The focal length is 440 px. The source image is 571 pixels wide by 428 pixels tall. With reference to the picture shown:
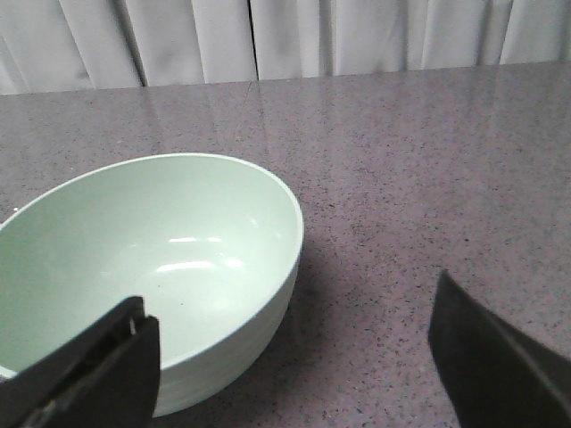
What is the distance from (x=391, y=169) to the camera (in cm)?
48.3

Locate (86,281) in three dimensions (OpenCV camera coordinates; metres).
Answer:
(-0.146, 0.058, 0.329)

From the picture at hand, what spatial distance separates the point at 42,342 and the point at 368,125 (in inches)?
17.16

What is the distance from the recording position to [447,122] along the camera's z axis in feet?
1.838

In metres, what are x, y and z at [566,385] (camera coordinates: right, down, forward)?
(0.045, 0.029, 0.070)

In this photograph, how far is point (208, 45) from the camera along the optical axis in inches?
27.59

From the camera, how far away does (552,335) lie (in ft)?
0.983

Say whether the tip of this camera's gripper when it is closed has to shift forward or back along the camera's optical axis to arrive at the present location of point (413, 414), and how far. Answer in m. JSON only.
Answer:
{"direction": "forward", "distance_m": 0.149}

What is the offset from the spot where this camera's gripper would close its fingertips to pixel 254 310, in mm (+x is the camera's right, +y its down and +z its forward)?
(-16, 19, 95)

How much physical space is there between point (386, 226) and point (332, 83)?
0.359m

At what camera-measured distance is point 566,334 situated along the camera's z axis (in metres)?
0.299

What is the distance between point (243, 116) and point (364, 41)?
0.229m

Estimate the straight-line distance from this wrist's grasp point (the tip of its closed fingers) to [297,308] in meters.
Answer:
0.225

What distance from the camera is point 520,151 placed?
1.611 ft

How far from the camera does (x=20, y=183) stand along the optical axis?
52.2 cm

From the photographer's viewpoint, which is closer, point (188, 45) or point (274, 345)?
point (274, 345)

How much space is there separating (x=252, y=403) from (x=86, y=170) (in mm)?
376

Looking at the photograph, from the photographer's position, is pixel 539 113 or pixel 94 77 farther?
pixel 94 77

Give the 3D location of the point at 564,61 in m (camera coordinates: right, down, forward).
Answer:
(0.438, -0.221, 0.688)

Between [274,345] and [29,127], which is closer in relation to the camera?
[274,345]

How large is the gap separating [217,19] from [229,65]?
0.238ft

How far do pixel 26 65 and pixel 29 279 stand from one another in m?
0.581

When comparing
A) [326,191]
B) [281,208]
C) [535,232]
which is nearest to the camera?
[281,208]

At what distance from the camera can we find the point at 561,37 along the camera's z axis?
672 mm

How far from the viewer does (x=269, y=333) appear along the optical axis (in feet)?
0.805

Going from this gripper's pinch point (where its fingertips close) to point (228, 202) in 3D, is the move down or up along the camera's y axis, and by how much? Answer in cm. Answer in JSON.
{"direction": "up", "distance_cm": 3.3}

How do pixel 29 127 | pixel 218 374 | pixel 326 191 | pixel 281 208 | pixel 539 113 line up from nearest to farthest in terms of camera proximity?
1. pixel 218 374
2. pixel 281 208
3. pixel 326 191
4. pixel 539 113
5. pixel 29 127
